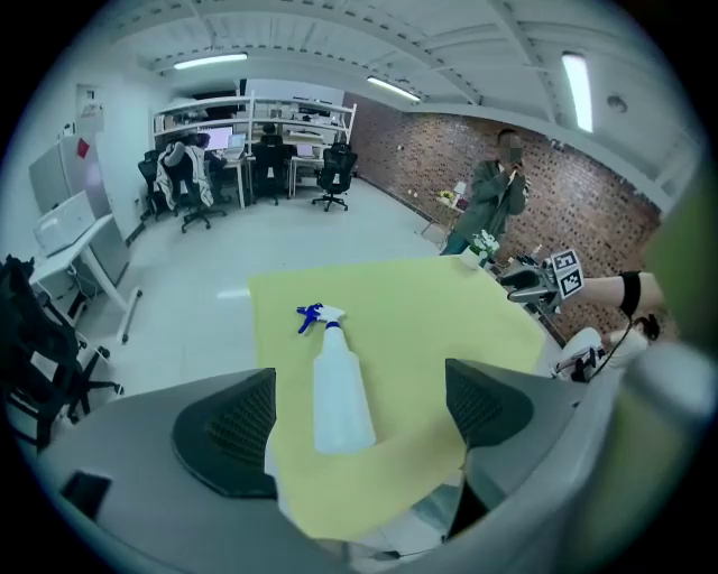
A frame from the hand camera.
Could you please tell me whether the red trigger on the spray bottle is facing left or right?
The trigger is blue, facing left.
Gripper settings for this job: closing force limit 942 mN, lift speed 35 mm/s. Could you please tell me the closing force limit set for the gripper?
942 mN
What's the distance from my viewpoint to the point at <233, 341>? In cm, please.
93.6
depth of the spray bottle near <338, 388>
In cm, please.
20.9
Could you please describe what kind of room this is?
It is an indoor office or lab space with desks and office chairs.
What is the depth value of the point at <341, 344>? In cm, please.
28.8
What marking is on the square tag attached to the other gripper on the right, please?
A black-and-white fiducial-style pattern.
